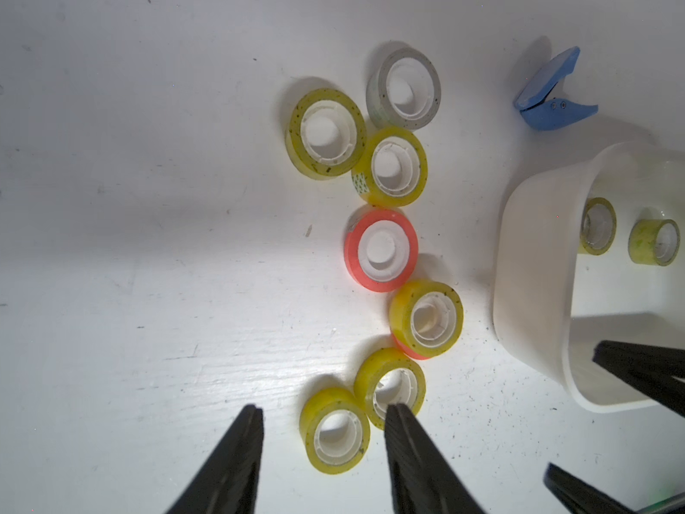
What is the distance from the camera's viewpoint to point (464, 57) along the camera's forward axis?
21.9 centimetres

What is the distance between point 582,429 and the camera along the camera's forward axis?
0.992 feet

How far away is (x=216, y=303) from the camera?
17.3 cm

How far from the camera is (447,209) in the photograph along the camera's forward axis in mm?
226

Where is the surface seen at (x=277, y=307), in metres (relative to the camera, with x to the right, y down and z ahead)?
(-0.043, 0.030, 0.187)

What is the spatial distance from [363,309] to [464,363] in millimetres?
103

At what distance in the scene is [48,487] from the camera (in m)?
0.152

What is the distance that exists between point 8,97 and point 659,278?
0.539 meters

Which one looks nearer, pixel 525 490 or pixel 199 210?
pixel 199 210

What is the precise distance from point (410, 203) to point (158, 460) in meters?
0.217

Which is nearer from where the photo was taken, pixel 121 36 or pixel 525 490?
pixel 121 36

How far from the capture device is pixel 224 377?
179 mm

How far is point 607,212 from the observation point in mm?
259

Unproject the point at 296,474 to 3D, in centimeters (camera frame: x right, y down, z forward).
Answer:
(-3.3, 14.1, 20.2)

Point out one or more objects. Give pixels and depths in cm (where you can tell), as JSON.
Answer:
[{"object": "storage box", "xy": [535, 276], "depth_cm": 20.5}, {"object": "greyish clear roll", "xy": [410, 56]}, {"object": "orange roll", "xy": [352, 254], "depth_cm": 19.3}, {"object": "yellow-tinted roll", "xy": [310, 417], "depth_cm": 18.9}]

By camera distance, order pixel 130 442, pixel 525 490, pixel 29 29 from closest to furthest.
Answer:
pixel 29 29, pixel 130 442, pixel 525 490

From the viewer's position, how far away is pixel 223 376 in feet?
0.587

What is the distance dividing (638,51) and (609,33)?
42 mm
